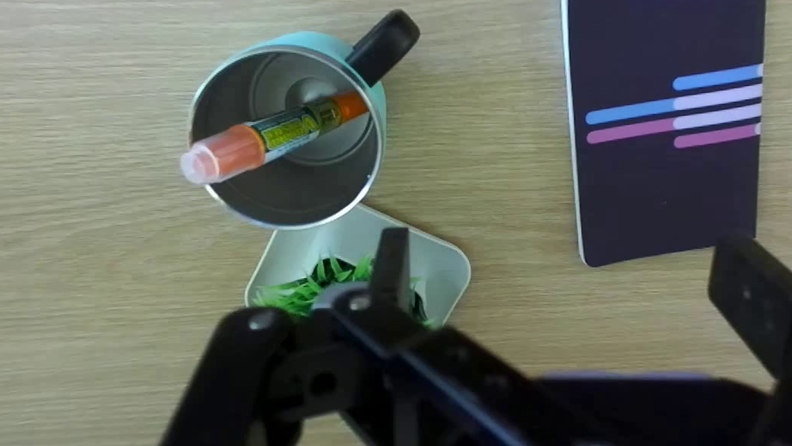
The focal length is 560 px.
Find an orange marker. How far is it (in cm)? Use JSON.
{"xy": [286, 134], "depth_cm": 28.2}
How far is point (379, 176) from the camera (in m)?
0.379
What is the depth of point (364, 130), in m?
0.361
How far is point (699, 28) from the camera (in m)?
0.353
